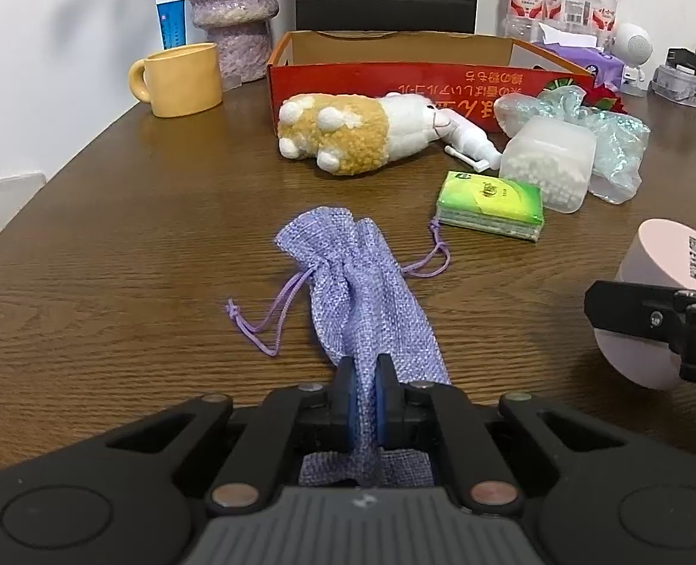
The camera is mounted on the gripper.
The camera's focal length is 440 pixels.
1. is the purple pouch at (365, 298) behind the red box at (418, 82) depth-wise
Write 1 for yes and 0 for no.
0
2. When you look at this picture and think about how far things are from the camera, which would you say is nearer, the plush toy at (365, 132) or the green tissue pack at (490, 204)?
The green tissue pack is nearer.
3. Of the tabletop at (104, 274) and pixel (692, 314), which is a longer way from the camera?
That's the tabletop at (104, 274).
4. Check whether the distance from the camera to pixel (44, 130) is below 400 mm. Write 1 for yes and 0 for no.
0
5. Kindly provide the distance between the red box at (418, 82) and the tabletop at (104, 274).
I'd say 306 mm.
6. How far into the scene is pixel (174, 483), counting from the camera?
It's about 63 mm away.
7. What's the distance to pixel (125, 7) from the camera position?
Roughly 588 mm from the viewpoint.
